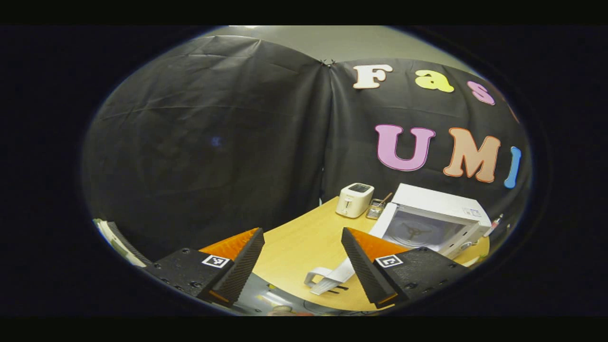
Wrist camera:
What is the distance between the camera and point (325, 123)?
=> 90.9 cm.
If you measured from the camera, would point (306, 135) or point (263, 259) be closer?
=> Point (263, 259).
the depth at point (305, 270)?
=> 38.5 cm.
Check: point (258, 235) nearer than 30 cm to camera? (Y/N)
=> Y.
